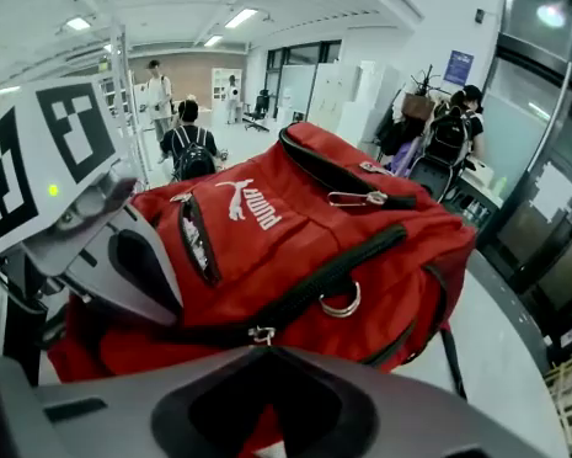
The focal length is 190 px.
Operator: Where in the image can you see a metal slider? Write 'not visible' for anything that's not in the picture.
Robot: x=260, y=335
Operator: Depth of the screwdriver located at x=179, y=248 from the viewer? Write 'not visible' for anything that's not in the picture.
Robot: not visible
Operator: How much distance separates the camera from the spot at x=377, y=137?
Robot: The z-distance from the camera to the spot at x=377, y=137 is 245.4 centimeters.
